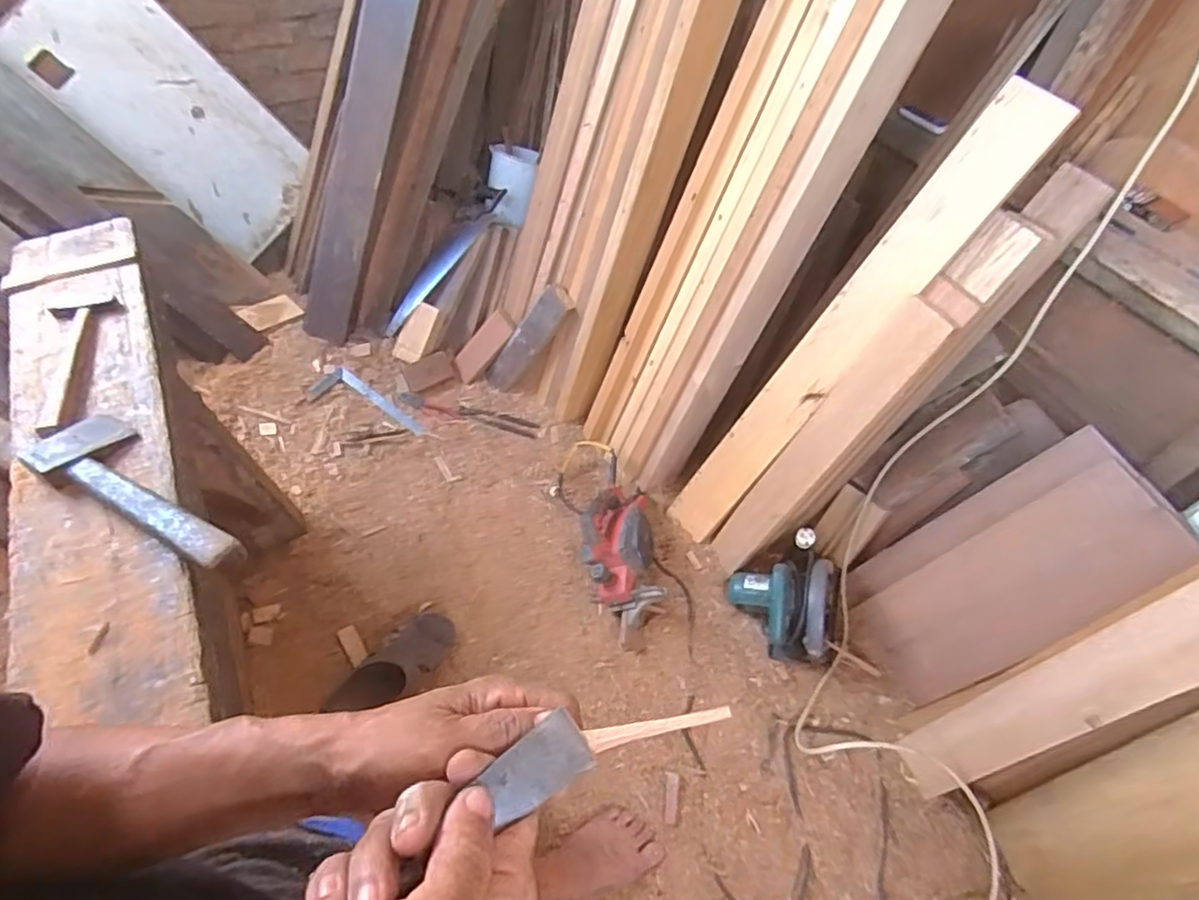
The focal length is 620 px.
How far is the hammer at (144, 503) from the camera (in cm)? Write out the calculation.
Edges: (33, 438), (245, 558)
True size across the view ≈ 29.4 cm
Size in pixels = √((245 − 33)² + (558 − 438)²) = 244 px
Depth = focal length × true size / size in pixels = 620 × 29.4 / 244 = 74.7 cm
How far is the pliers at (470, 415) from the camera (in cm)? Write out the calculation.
Edges: (397, 396), (540, 430)
True size across the view ≈ 38.6 cm
Size in pixels = √((540 − 397)² + (430 − 396)²) = 147 px
Depth = focal length × true size / size in pixels = 620 × 38.6 / 147 = 162.8 cm
